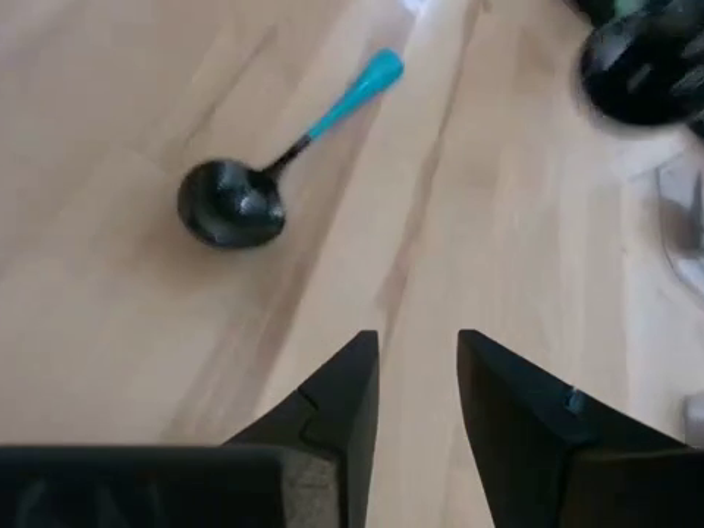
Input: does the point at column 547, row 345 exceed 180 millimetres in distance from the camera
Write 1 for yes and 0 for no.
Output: 1
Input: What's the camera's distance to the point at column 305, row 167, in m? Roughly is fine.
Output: approx. 0.23 metres
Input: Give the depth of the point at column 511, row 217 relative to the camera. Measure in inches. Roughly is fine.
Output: approx. 12 inches
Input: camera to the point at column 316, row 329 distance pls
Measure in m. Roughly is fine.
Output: approx. 0.20 metres
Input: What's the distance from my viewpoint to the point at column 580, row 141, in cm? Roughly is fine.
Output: approx. 40 centimetres
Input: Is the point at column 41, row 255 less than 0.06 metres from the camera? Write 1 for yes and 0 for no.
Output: 0
